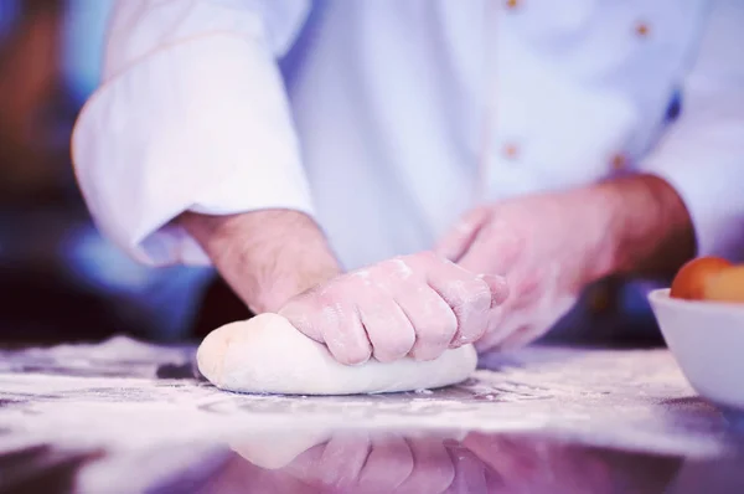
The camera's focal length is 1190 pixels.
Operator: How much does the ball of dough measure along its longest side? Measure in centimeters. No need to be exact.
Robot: approx. 13 centimetres
